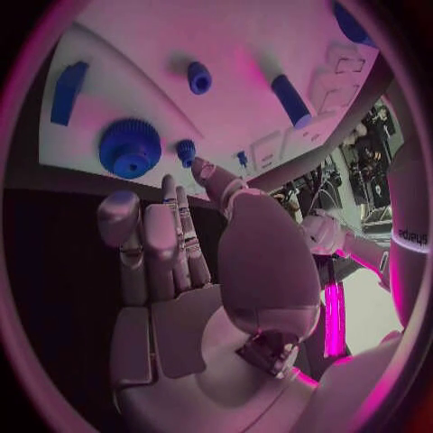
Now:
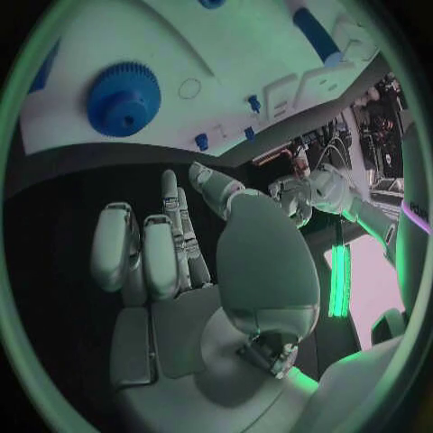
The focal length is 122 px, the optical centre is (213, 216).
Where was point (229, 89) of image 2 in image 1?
[219, 147]
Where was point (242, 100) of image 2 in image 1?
[231, 156]
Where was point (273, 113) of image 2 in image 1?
[261, 165]
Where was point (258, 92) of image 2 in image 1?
[246, 148]
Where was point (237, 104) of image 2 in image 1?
[227, 159]
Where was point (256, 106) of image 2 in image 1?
[244, 161]
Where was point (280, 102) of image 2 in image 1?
[266, 155]
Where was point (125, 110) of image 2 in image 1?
[131, 160]
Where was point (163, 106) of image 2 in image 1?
[162, 158]
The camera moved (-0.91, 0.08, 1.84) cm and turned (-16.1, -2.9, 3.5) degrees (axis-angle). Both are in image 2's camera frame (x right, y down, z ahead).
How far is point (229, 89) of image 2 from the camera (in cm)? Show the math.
In image 1: (219, 147)
Lens distortion: too large to triangulate
Estimated depth ≈ 11.6 cm
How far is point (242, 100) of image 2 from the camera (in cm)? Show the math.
In image 1: (231, 156)
Lens distortion: too large to triangulate
Estimated depth ≈ 14.3 cm
